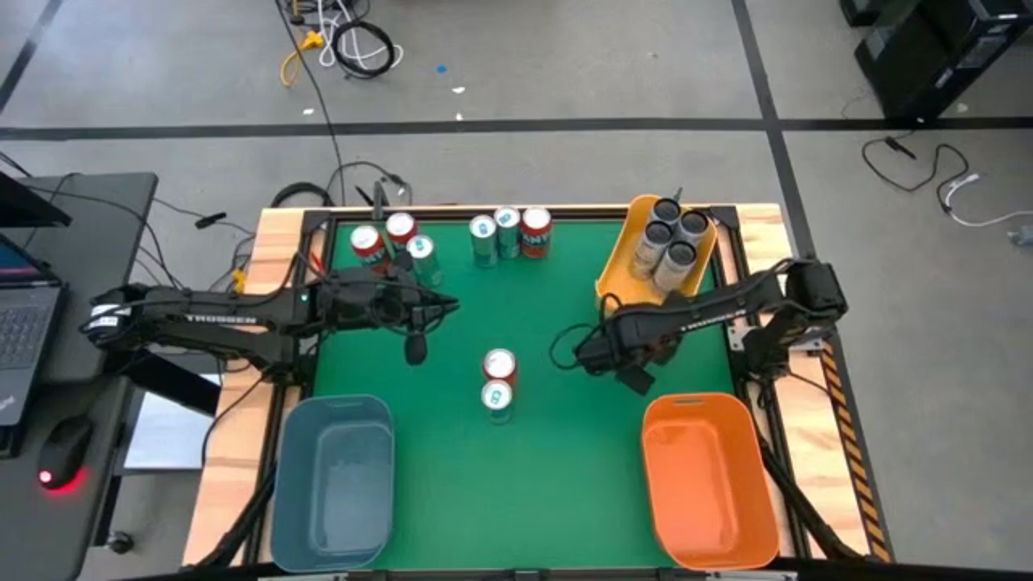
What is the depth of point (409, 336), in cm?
81.3
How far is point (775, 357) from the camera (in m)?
0.884
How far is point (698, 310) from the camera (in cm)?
69.8
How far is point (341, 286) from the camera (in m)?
0.732
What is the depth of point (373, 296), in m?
0.817
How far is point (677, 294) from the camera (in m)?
0.880
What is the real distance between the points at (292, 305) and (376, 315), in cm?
12.3
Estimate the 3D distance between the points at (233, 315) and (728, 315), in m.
0.690
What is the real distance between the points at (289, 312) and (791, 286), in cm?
72.0
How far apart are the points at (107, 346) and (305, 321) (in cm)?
26.4
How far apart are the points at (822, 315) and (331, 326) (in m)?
0.697
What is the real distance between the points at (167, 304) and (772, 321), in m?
0.903
